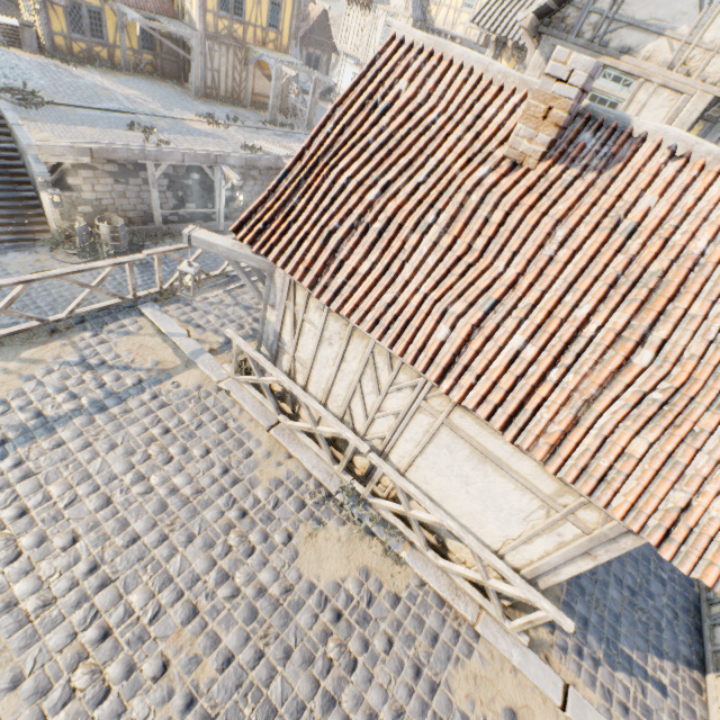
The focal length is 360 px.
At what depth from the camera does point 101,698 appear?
12.7 ft

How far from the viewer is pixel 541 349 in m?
4.38

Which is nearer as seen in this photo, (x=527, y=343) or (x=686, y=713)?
(x=527, y=343)

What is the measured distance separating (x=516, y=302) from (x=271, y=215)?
3.83 m

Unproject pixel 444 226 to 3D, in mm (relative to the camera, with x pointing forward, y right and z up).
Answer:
(4957, 1170, 1836)

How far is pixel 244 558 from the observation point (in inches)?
205

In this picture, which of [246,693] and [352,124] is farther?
[352,124]

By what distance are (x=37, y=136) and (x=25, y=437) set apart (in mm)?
12544

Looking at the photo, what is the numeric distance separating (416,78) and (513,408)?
525 cm

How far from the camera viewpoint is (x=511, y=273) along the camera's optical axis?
15.3ft

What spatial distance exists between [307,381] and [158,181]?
1375cm

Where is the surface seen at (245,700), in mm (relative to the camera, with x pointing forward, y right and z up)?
(4184, -1327, -3955)

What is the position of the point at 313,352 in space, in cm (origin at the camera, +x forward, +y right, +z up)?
(593, -77, 12)

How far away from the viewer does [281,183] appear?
5734 mm

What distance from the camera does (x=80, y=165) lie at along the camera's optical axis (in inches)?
512

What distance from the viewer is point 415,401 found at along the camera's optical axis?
5082mm

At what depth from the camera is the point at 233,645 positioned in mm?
4496

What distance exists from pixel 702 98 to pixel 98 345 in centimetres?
1369

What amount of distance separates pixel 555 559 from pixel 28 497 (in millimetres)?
7161

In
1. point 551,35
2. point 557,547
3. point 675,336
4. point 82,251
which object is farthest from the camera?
point 82,251

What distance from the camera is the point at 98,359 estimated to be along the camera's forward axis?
22.3 ft

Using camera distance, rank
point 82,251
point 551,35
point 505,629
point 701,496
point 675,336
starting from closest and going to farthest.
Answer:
point 701,496
point 675,336
point 505,629
point 551,35
point 82,251

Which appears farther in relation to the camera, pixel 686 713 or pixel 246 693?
pixel 686 713
